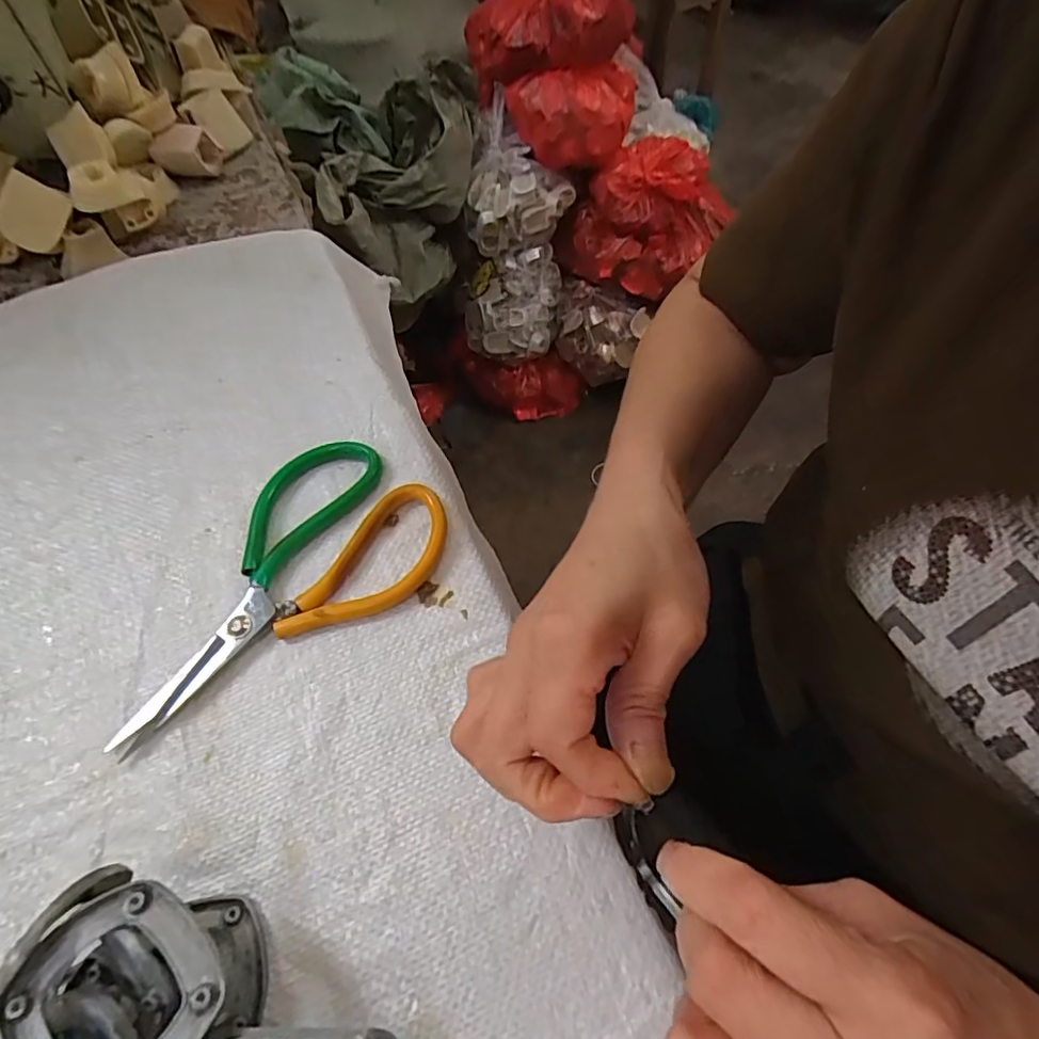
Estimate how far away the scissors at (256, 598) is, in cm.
32.7
